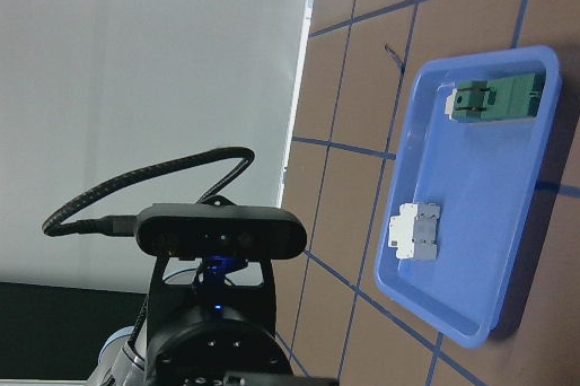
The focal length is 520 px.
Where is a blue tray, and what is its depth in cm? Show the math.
Location: (476, 168)
Endpoints: (424, 319), (496, 52)
Span in the image = sqrt((496 - 424)^2 + (319 - 52)^2) = 277 px
Real span ≈ 33.4 cm
Distance from the camera = focal length * real span / span in the image = 520 * 33.4 / 277 = 62.7 cm
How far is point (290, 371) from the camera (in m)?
0.258
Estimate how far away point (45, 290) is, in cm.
216.3
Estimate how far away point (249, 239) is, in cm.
25.6
